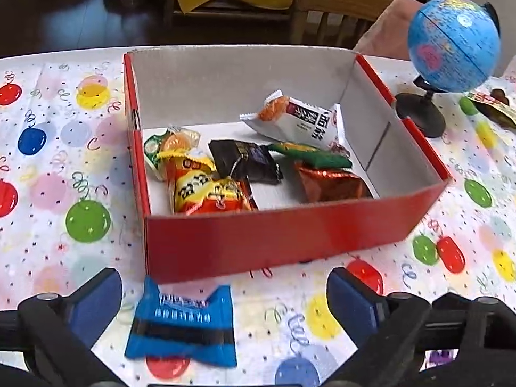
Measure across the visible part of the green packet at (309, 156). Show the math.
Physical span ≈ 9.4 cm
Edge pixels: (268, 148), (352, 166)
Apparent span = √((352 − 268)² + (166 − 148)²) = 86 px
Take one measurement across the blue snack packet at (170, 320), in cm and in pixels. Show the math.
Physical span ≈ 7.9 cm
Edge pixels: (134, 317), (233, 327)
Apparent span = √((233 − 134)² + (327 − 317)²) = 100 px
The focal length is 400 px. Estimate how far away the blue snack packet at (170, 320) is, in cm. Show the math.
Distance from the camera = focal length × physical span / apparent span = 400 × 7.9 / 100 = 31.6 cm
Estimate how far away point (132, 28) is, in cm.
208.0
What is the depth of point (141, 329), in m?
0.29
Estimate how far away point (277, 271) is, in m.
0.37
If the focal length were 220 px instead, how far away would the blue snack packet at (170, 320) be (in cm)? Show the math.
Distance from the camera = focal length × physical span / apparent span = 220 × 7.9 / 100 = 17.4 cm
